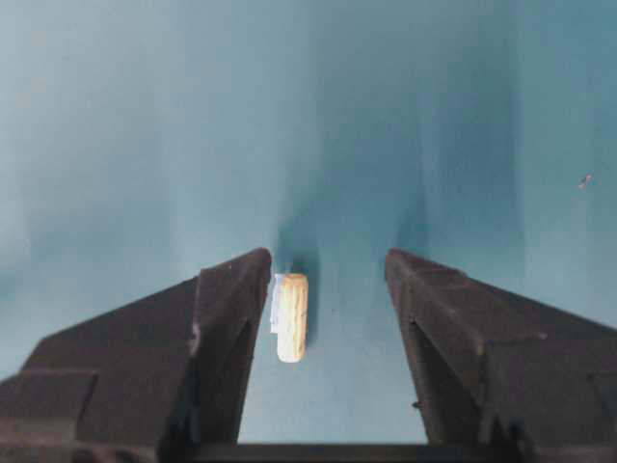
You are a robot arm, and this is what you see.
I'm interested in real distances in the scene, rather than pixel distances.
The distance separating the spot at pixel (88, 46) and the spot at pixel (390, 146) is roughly 0.082 meters.
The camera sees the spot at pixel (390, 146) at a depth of 0.159 meters.
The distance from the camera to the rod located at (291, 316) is 0.162 meters.
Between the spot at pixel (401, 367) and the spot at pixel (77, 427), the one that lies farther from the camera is the spot at pixel (401, 367).
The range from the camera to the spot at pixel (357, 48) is 0.156 meters.
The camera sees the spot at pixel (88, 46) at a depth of 0.162 meters.
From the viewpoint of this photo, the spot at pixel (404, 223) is 0.162 meters away.
